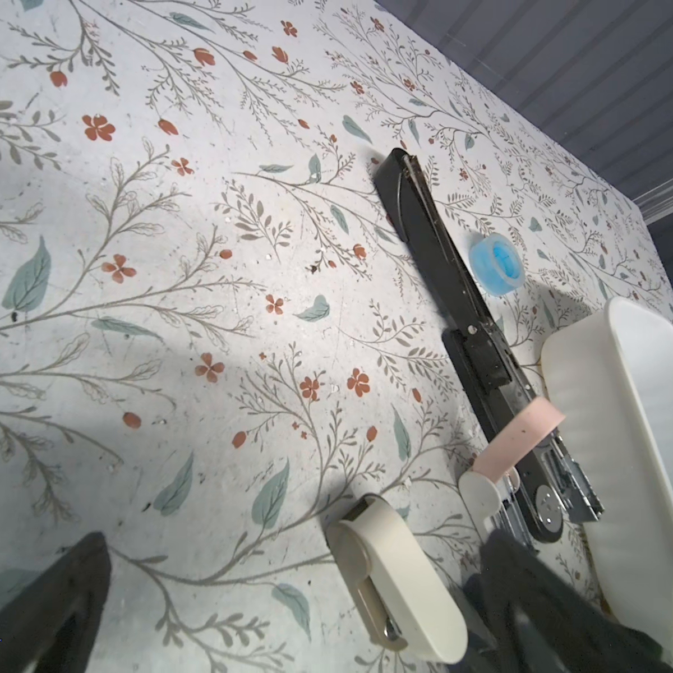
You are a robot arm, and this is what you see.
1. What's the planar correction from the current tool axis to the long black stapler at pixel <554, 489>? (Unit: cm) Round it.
right by 18 centimetres / down by 11 centimetres
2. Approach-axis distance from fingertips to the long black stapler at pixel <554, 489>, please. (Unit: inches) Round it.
approximately 5 inches
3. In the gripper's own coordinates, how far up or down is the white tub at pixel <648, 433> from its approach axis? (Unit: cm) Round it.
down by 8 centimetres
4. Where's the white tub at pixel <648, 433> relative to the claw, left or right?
right
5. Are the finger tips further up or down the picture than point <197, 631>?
up
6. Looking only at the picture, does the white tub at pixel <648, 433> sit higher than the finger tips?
yes
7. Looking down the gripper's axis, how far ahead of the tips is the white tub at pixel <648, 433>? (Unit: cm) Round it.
approximately 14 centimetres
